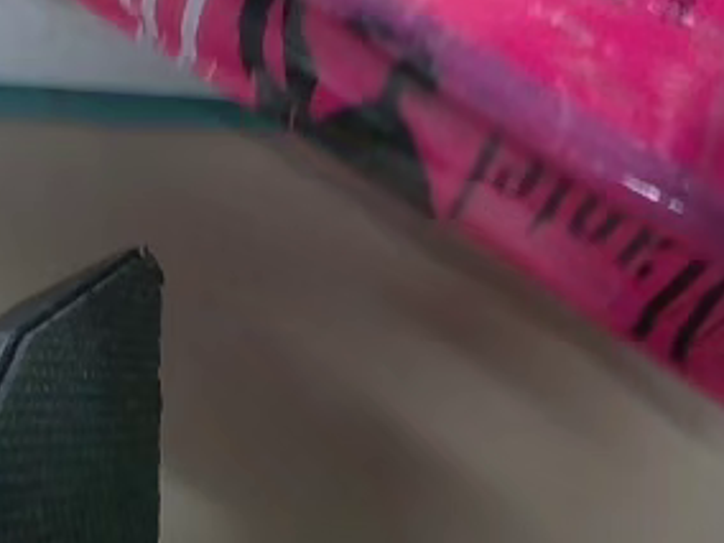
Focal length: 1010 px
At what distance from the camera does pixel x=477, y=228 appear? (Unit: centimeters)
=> 11.4
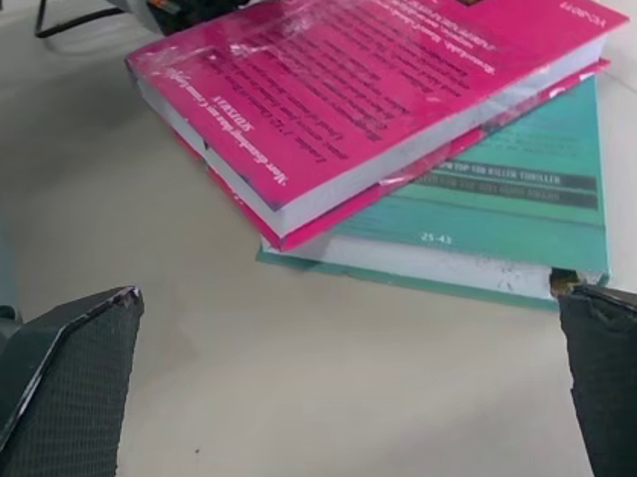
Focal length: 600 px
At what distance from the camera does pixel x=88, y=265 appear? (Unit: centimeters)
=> 31.6
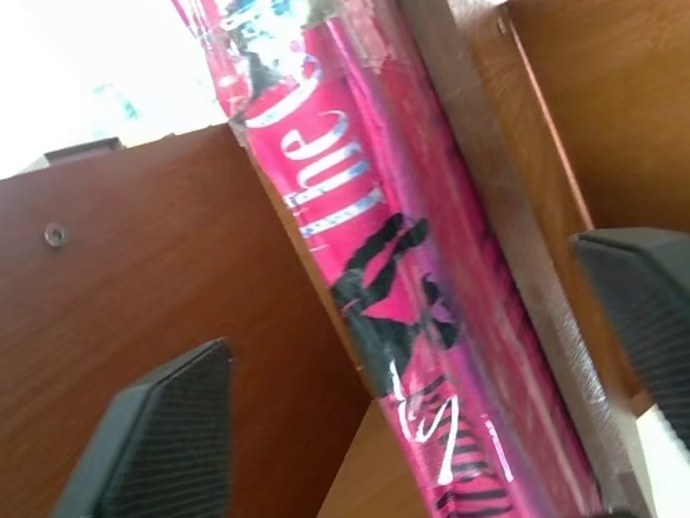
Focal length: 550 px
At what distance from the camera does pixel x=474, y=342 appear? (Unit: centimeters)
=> 10.5
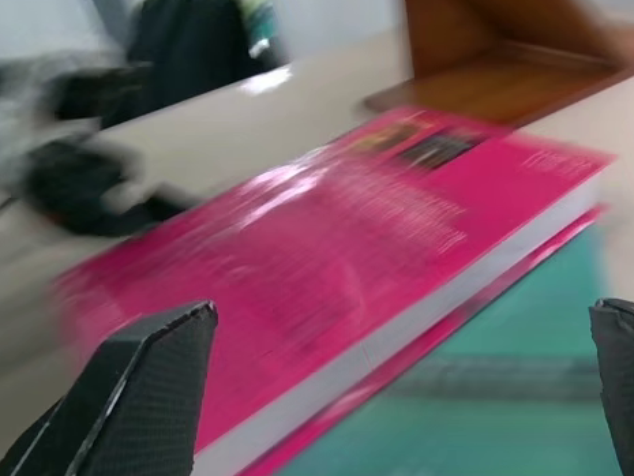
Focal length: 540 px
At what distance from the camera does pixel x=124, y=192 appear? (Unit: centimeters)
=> 31.0
